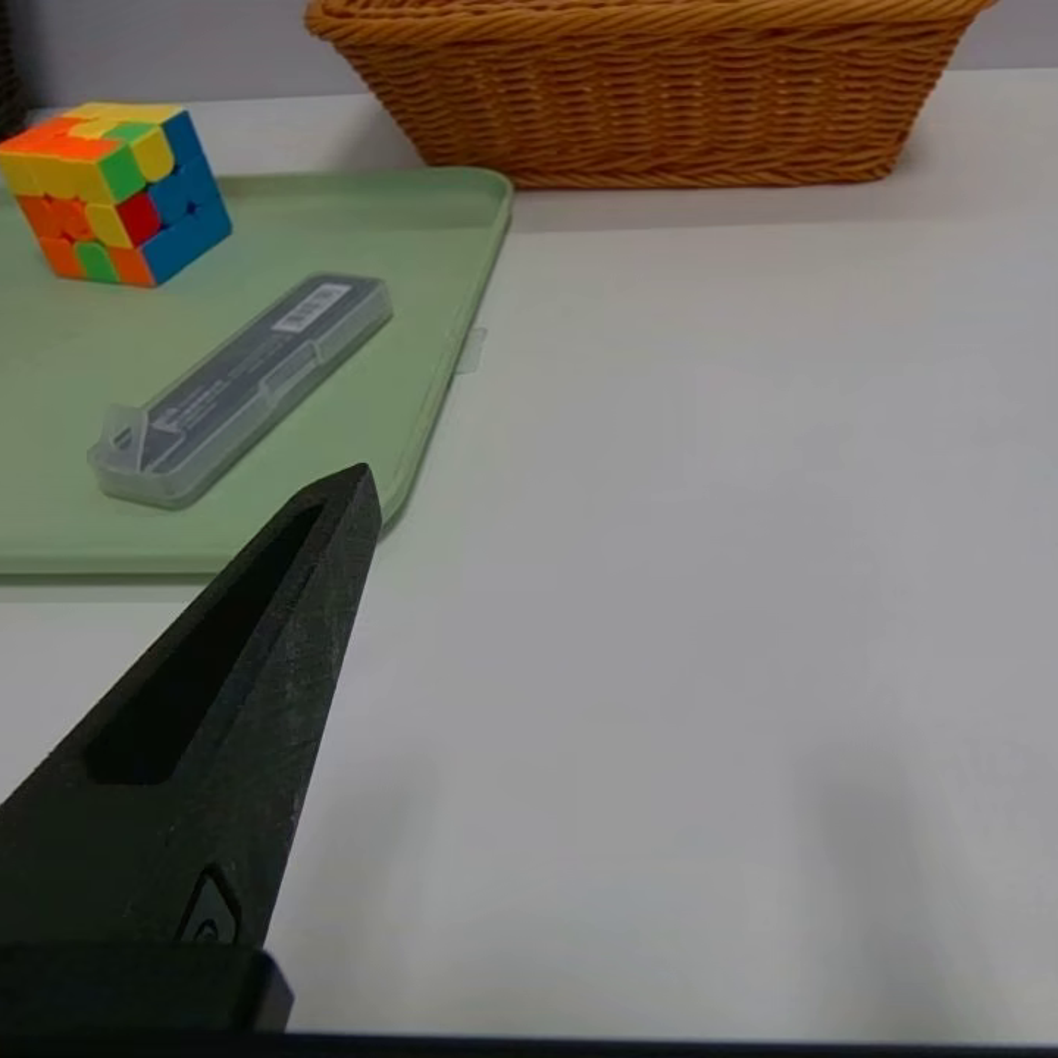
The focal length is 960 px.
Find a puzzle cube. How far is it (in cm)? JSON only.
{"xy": [105, 171], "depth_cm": 36.6}
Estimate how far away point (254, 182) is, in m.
0.457
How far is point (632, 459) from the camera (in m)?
0.301
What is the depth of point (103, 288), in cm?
40.1
